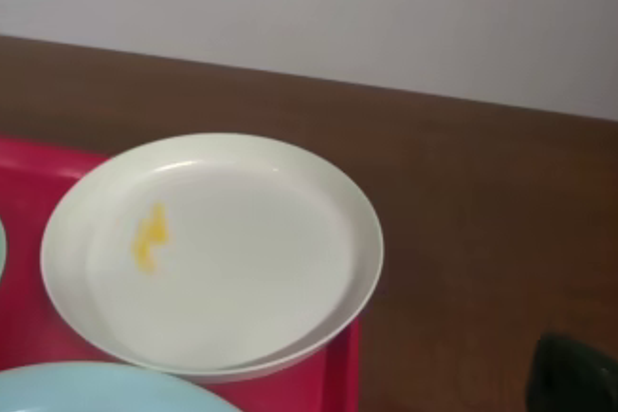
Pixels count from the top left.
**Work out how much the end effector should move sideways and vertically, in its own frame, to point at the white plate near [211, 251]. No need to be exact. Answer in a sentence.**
It's 1 cm left and 14 cm down in the gripper's frame.

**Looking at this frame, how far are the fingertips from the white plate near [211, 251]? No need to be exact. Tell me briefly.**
26 cm, roughly.

